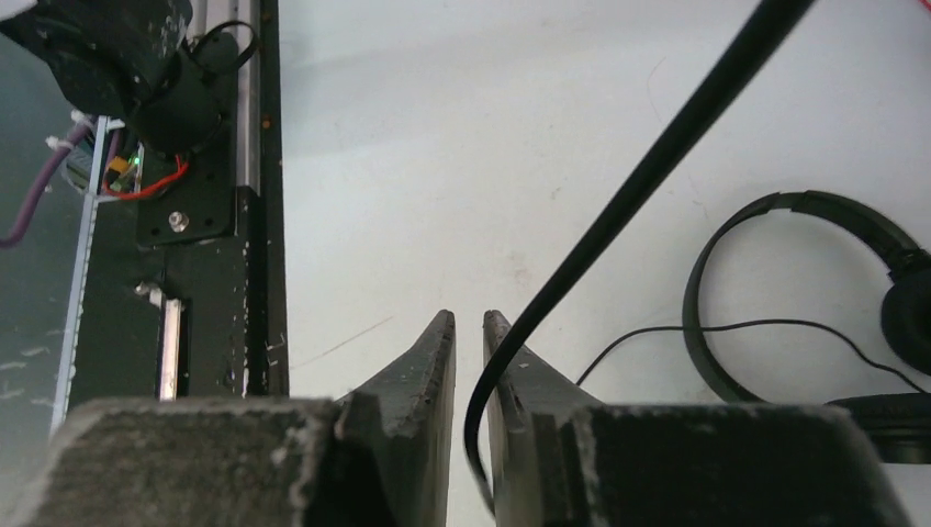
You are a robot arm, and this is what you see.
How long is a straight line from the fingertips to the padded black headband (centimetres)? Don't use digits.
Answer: Thirty-one centimetres
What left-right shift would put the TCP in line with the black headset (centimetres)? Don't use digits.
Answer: Right by twenty-two centimetres
